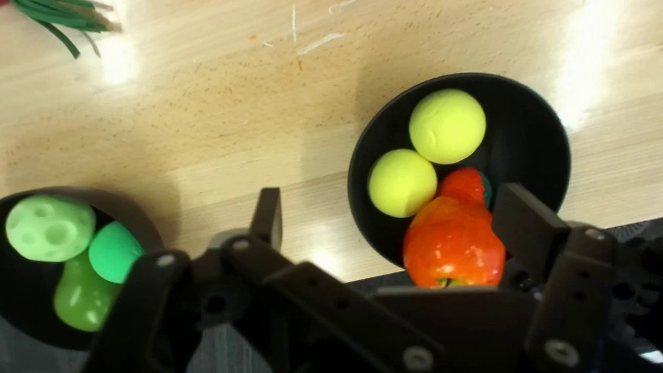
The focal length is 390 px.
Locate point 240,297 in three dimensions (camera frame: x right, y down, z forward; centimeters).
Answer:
(-2.5, 3.0, 10.6)

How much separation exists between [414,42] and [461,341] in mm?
308

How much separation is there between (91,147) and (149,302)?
1.221 ft

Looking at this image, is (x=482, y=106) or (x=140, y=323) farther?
(x=482, y=106)

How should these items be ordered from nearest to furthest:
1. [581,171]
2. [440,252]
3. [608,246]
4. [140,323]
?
[140,323] → [608,246] → [440,252] → [581,171]

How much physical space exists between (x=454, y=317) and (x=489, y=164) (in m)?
0.305

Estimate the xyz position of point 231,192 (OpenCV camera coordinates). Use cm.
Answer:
(-10.1, 0.6, 39.4)

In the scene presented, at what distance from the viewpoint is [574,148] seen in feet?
1.161

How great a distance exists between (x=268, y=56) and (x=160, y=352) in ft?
1.022

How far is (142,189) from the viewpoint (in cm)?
40.3

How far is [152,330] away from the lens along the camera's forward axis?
0.256 feet

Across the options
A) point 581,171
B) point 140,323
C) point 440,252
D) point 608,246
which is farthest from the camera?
point 581,171

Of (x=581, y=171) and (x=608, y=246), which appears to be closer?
(x=608, y=246)

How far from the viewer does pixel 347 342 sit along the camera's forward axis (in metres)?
0.071

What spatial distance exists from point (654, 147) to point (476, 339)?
0.381 metres

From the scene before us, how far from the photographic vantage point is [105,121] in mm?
383

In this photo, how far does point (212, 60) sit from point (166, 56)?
4.3 centimetres

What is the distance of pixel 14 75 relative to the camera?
378 millimetres

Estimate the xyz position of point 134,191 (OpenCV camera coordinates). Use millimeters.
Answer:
(-204, 5, 405)

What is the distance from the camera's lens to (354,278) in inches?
16.18

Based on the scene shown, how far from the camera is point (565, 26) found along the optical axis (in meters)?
0.325

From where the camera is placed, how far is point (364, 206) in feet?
1.119
